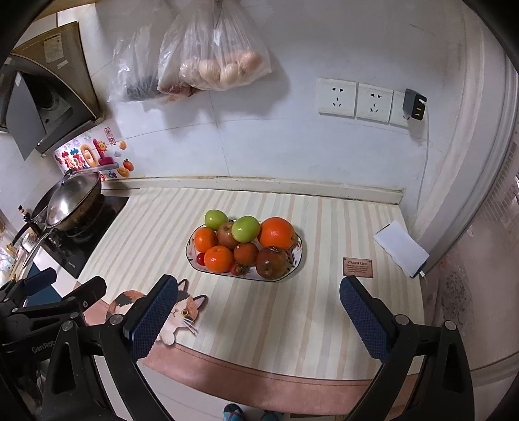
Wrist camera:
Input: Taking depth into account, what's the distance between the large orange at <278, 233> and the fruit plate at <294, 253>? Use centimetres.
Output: My estimate is 7.0 cm.
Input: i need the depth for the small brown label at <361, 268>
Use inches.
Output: 16.2 in.
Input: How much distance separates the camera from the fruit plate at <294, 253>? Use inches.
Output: Its depth is about 17.5 in.
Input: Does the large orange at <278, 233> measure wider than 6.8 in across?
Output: No
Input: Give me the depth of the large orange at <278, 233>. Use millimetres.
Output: 414 mm, roughly.
